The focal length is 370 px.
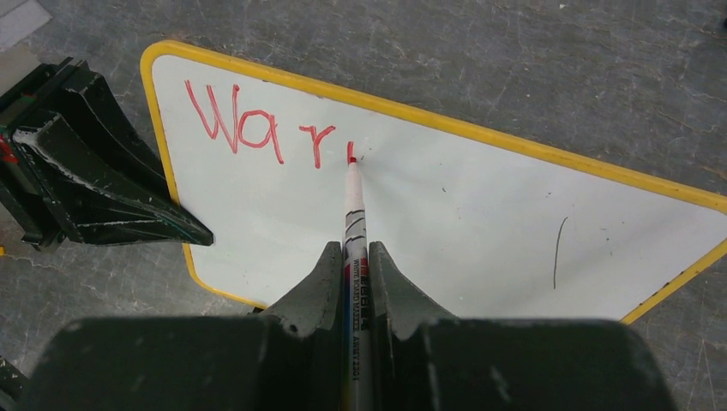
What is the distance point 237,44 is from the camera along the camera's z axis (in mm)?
359

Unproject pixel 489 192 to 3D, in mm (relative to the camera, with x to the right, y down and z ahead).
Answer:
(64, -8, 184)

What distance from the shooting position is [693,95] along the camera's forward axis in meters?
0.342

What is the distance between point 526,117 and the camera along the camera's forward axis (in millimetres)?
344

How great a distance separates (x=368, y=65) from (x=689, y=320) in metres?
0.368

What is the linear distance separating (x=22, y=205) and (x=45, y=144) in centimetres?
5.4

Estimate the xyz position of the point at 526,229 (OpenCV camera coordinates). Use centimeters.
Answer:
(8.7, 1.2, 19.4)

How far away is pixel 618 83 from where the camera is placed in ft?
1.132

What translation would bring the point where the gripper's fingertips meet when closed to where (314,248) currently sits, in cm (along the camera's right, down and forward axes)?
(-3.1, 1.1, 9.7)

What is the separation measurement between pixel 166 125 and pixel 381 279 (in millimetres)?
171

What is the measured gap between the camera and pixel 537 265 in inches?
8.21

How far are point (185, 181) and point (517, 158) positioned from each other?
19.4 cm

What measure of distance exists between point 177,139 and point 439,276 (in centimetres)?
17.8

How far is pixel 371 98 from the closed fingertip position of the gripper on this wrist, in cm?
7.0

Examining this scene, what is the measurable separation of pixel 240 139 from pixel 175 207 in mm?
81

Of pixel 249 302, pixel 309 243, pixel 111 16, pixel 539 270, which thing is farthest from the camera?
pixel 111 16

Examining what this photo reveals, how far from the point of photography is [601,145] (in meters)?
0.339

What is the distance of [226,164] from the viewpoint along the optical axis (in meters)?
0.215

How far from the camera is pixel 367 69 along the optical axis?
0.353 meters

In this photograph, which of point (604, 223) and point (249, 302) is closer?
point (604, 223)

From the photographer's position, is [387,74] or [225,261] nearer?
[225,261]

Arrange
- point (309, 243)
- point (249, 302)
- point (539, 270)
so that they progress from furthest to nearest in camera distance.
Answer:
point (249, 302)
point (309, 243)
point (539, 270)

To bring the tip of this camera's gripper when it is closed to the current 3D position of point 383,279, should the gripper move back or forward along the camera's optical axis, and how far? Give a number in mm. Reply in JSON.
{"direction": "back", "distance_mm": 51}

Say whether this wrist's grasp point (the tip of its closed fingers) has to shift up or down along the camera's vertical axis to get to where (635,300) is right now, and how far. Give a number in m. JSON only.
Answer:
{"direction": "down", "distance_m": 0.036}

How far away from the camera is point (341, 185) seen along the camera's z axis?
0.205m

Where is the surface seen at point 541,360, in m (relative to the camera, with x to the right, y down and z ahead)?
(0.015, 0.013, 0.031)

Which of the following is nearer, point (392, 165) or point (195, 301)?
point (392, 165)
